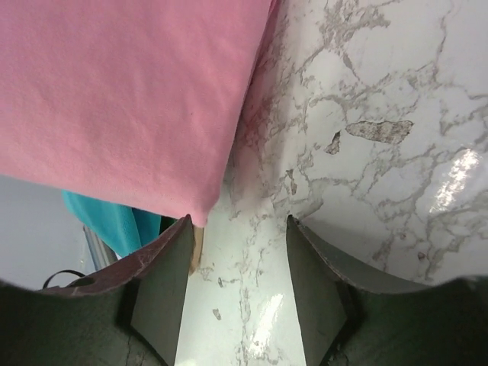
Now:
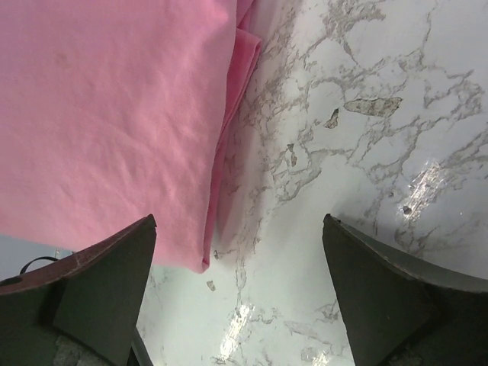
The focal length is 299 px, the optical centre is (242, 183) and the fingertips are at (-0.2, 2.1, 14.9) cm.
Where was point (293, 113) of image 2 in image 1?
[291, 134]
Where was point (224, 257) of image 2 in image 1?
[228, 286]
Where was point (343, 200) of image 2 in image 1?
[348, 238]
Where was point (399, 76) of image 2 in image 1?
[409, 95]
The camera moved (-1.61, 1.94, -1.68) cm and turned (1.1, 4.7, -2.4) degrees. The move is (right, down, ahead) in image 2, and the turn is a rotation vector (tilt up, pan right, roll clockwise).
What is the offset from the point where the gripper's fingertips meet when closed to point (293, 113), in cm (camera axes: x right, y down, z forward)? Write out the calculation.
Same point in image 1: (291, 134)
Lens distortion: small
Corrected for the turn = (291, 134) rotated by (-1.1, -4.7, 2.4) degrees = (268, 142)
Shift in y = 142 - 113 = 29 px
Pixels from centre = 142 - 183 = -41 px
Depth = (focal length × move down - pixels from centre × move ahead) / shift = (299 × 1.94 - (-41) × (-1.68)) / 29 = (580.06 - 68.88) / 29 = 511.18 / 29 = 17.6 cm
Right of the camera = (x - centre x) × depth / focal length = (293 - 242) × 17.6 / 299 = 3.0 cm
Down from the camera = (y - centre y) × depth / focal length = (113 - 183) × 17.6 / 299 = -4.1 cm
Offset = (right, down, depth) - fingertips = (3.0, -4.1, 17.6) - (-0.2, 2.1, 14.9) = (3.2, -6.2, 2.7) cm
Between the fingers? no
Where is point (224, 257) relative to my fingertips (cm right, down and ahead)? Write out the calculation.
Same point in image 1: (228, 286)
Lens distortion: small
Corrected for the turn = (228, 286) rotated by (-1.1, -4.7, 2.4) degrees = (199, 292)
Shift in y = 292 - 257 = 35 px
Pixels from centre = 292 - 183 = 109 px
Depth = (focal length × move down - pixels from centre × move ahead) / shift = (299 × 1.94 - 109 × (-1.68)) / 35 = (580.06 - (-183.12)) / 35 = 763.18 / 35 = 21.8 cm
Right of the camera = (x - centre x) × depth / focal length = (224 - 242) × 21.8 / 299 = -1.3 cm
Down from the camera = (y - centre y) × depth / focal length = (257 - 183) × 21.8 / 299 = 5.4 cm
Offset = (right, down, depth) - fingertips = (-1.3, 5.4, 21.8) - (-0.2, 2.1, 14.9) = (-1.1, 3.3, 6.9) cm
Between the fingers? no
